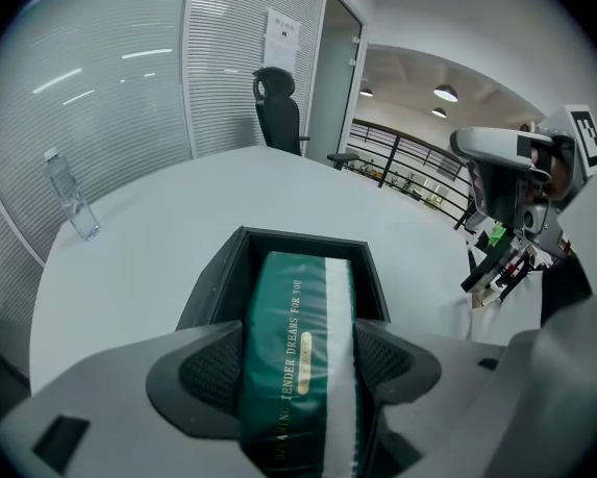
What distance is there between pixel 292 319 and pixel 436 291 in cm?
28.9

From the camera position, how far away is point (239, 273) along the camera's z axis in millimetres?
113

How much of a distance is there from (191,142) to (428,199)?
3.014 m

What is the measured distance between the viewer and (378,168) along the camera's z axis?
2.285 meters

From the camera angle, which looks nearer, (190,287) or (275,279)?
(275,279)

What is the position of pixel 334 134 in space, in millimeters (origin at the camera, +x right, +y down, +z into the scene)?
(521, -1511, 2032)

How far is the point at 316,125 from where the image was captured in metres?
1.875

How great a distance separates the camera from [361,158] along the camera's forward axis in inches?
96.48

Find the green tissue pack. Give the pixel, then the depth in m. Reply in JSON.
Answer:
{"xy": [295, 326], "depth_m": 0.082}

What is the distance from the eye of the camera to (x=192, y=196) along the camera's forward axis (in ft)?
1.153

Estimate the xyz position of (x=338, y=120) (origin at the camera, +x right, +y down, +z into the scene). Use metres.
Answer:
(0.545, -1.663, 1.888)

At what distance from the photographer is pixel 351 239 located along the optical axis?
11.63 inches

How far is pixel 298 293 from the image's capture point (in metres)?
0.096

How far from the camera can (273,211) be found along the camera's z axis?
33.2cm

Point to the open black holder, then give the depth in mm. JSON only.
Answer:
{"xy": [279, 240], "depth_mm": 146}

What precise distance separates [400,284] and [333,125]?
2414 millimetres

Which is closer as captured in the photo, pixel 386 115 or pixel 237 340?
pixel 237 340

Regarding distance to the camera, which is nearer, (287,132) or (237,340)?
(237,340)

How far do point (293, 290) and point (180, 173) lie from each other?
0.610 metres
